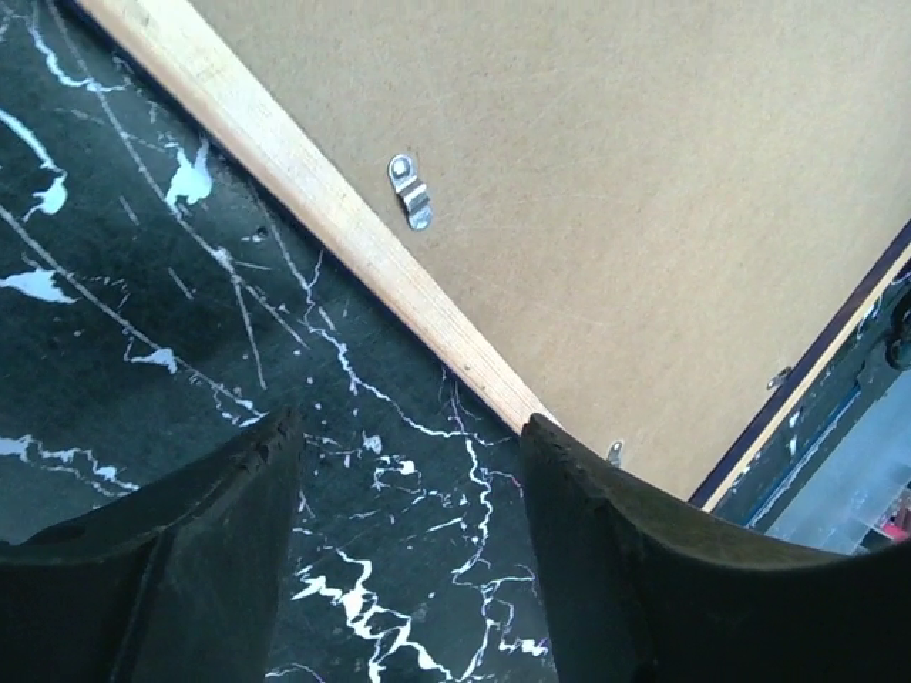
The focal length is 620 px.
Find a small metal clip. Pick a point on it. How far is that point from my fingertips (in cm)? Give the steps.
Where the fingertips would meet: at (408, 420), depth ≈ 14.9 cm
Small metal clip: at (402, 170), depth ≈ 16.7 cm
Forward = object depth − fingertip depth = 16.7 − 14.9 = 1.8 cm
Right of the fingertips ≈ -0.2 cm
Down from the fingertips ≈ -6.6 cm
Total distance = √(forward² + right² + down²) = √(1.8² + (-0.2)² + (-6.6)²) = 6.8 cm
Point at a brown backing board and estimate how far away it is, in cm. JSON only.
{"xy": [683, 152], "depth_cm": 23.2}
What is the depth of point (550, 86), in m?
0.183
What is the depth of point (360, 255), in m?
0.172
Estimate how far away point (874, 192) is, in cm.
35.3
